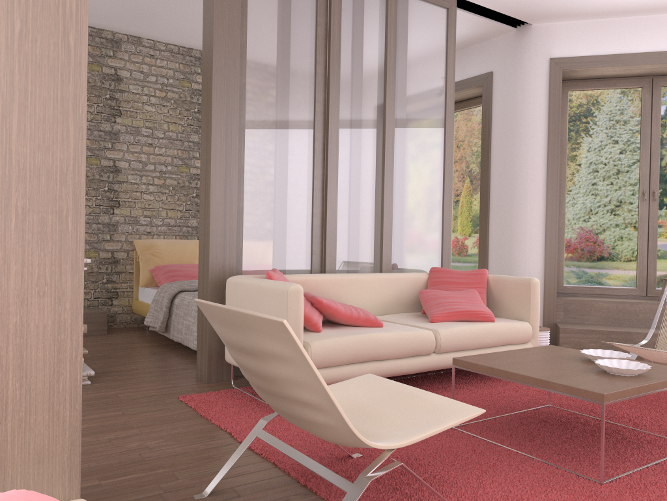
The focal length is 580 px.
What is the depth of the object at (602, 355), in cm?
305.5
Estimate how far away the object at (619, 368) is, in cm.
277.7
